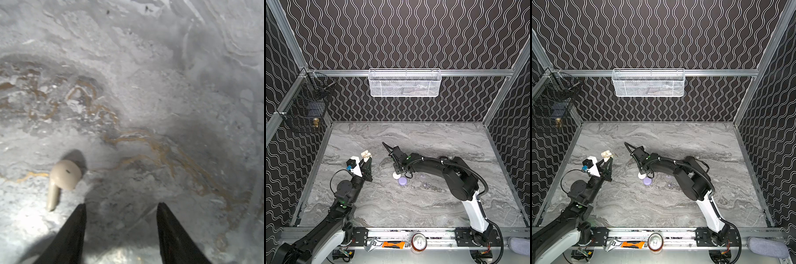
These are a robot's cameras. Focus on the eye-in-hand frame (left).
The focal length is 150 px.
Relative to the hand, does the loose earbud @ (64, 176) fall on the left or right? left
